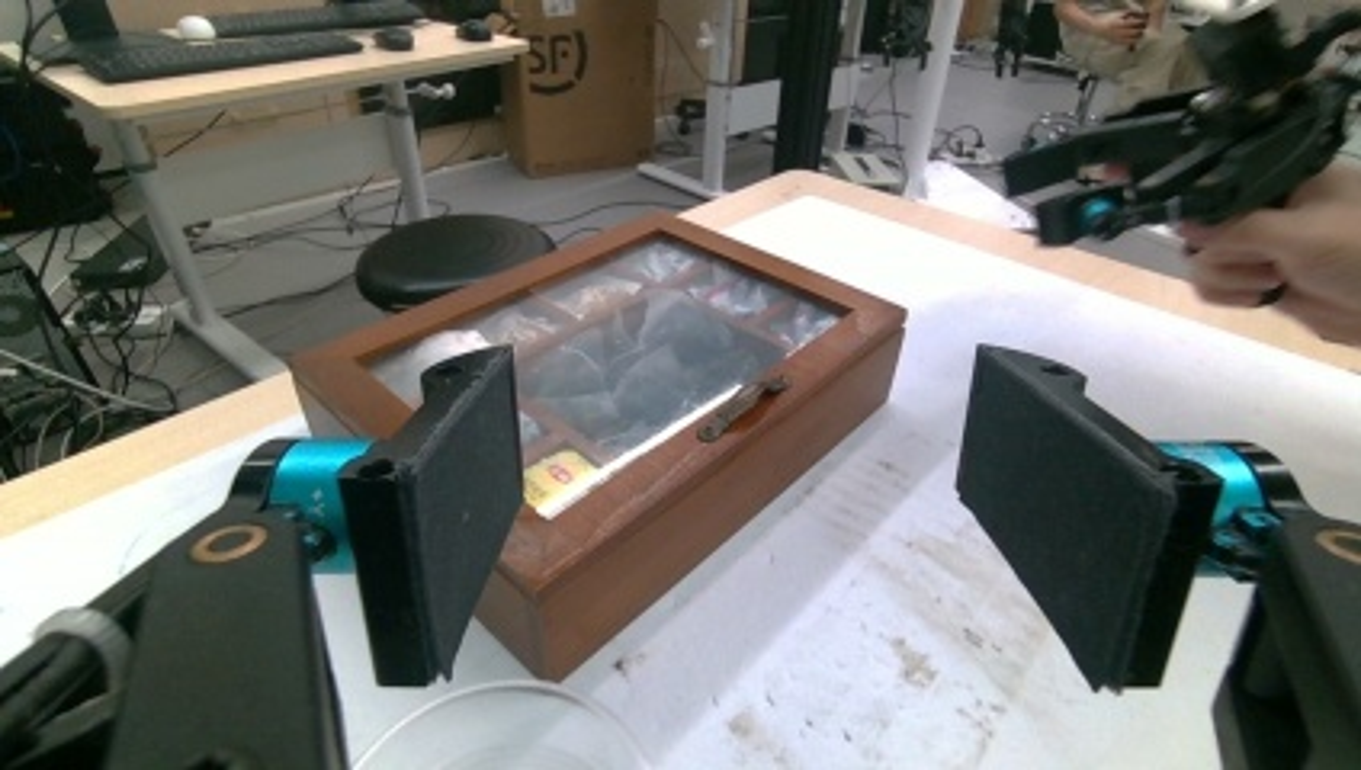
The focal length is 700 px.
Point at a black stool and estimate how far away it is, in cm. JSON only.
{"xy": [441, 251], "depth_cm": 110.0}
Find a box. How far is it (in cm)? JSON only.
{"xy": [707, 360], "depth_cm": 35.7}
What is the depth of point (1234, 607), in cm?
30.2
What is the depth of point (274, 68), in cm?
128.8
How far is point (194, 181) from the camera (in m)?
1.502
